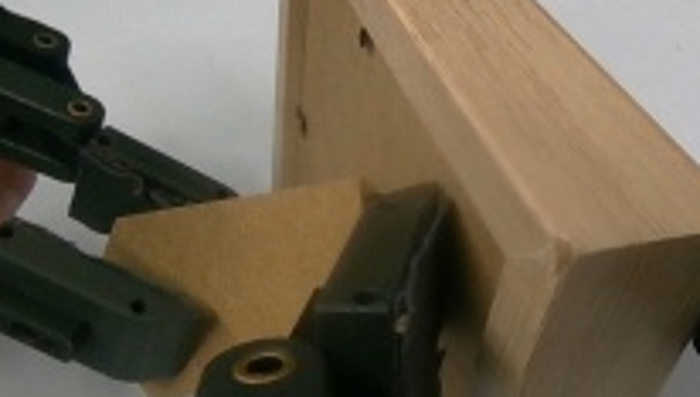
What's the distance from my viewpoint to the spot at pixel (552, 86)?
9.1 cm
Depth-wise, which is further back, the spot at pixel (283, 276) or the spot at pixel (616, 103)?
the spot at pixel (283, 276)
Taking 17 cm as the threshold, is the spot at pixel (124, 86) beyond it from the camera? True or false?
true
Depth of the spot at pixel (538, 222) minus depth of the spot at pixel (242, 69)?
-25.8 cm
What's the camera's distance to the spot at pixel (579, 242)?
6.7 cm
